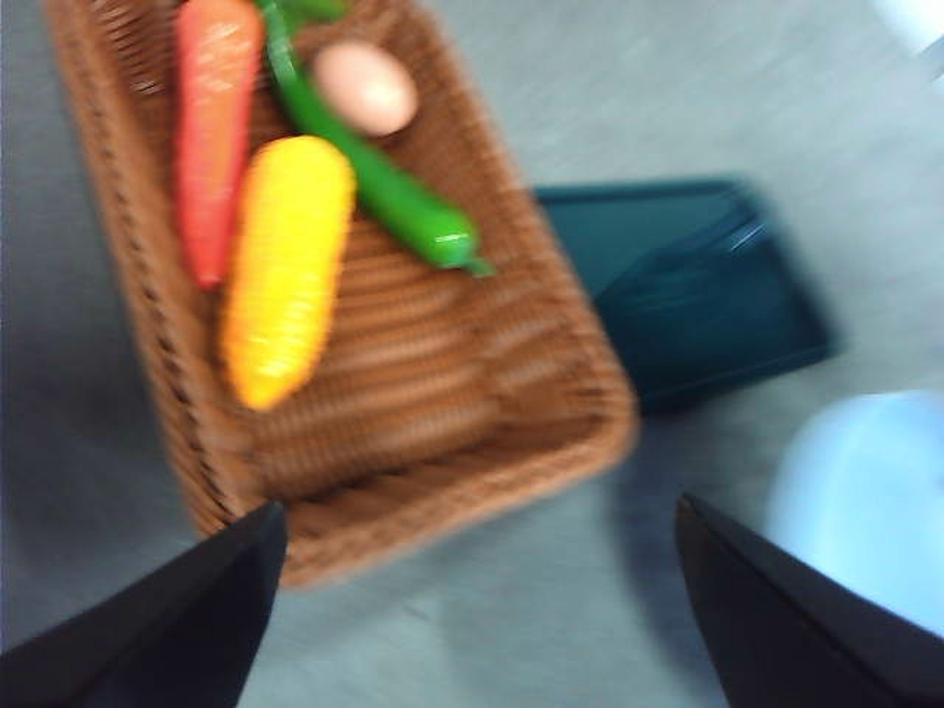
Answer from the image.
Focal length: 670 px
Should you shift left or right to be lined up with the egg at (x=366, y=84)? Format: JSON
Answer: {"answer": "left"}
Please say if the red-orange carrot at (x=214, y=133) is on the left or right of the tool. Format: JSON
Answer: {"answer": "left"}
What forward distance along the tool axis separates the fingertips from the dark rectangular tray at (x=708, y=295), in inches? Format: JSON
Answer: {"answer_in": 14.0}
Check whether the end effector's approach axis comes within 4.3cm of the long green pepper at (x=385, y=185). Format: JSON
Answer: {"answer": false}
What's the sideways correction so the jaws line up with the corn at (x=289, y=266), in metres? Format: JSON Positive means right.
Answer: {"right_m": -0.084}
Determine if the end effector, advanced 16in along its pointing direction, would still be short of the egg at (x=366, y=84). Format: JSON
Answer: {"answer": false}
